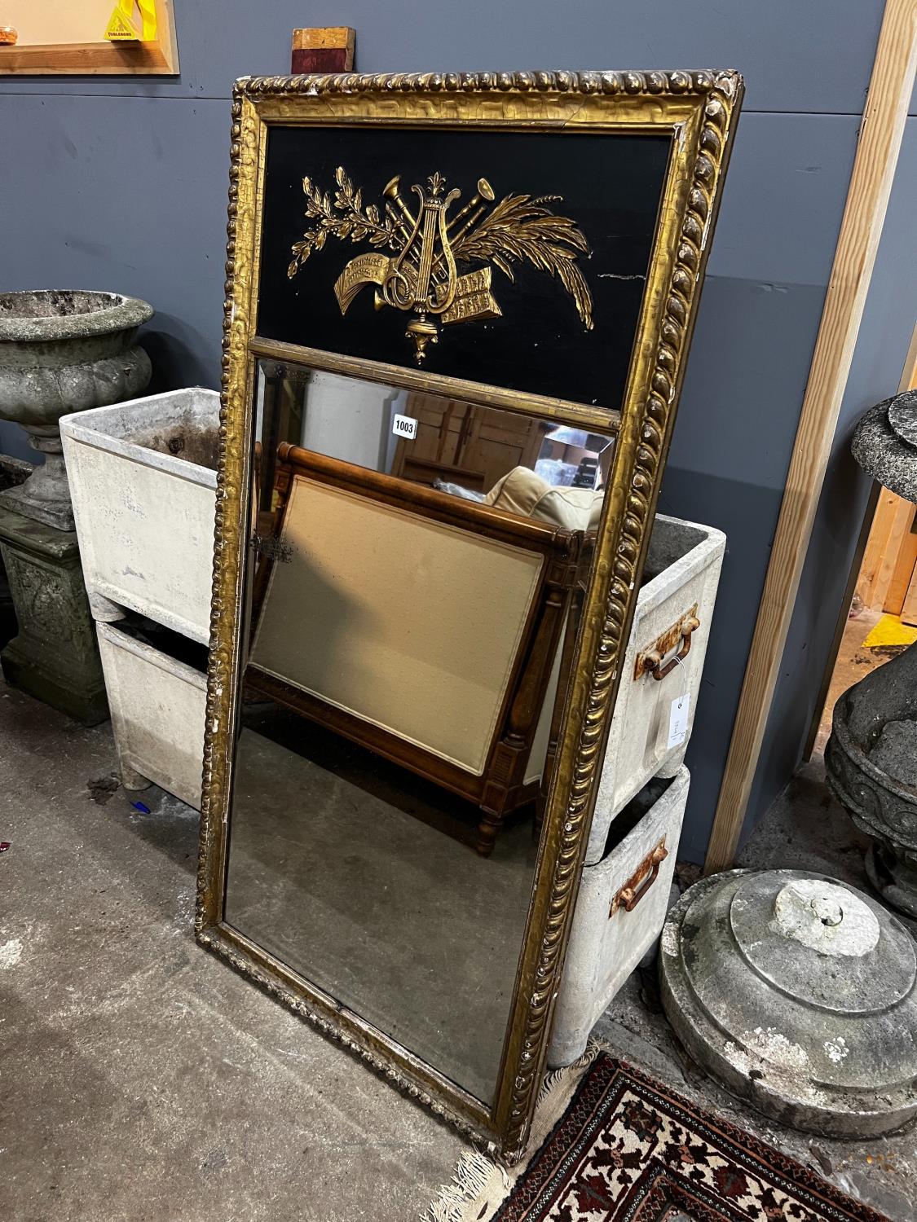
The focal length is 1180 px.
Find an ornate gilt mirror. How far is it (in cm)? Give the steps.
Location: (439, 534)
Opposite edges: (381, 1062), (491, 80)
Apparent size = sqrt((491 - 381)**2 + (1062 - 80)**2) = 988 px
Actual size ~ 128.5 cm
Distance = focal length * actual size / apparent size = 1180 * 128.5 / 988 = 153.5 cm
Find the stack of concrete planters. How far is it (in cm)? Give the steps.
Location: (641, 779)
Opposite edges: (567, 1062), (694, 525)
Apparent size = sqrt((694 - 567)**2 + (1062 - 525)**2) = 552 px
Actual size ~ 78.9 cm
Distance = focal length * actual size / apparent size = 1180 * 78.9 / 552 = 168.7 cm
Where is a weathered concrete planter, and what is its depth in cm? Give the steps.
Location: (642, 692)
Opposite edges: (598, 860), (696, 523)
Apparent size = sqrt((696 - 598)**2 + (860 - 523)**2) = 351 px
Actual size ~ 48.8 cm
Distance = focal length * actual size / apparent size = 1180 * 48.8 / 351 = 164.1 cm
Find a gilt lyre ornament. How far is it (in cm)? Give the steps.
Location: (442, 249)
Opposite edges: (295, 242), (586, 254)
Apparent size = sqrt((586 - 295)**2 + (254 - 242)**2) = 291 px
Actual size ~ 34.8 cm
Distance = focal length * actual size / apparent size = 1180 * 34.8 / 291 = 141.1 cm
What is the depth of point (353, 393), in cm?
154.5
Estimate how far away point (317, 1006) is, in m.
1.815
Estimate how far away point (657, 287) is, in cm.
129.2
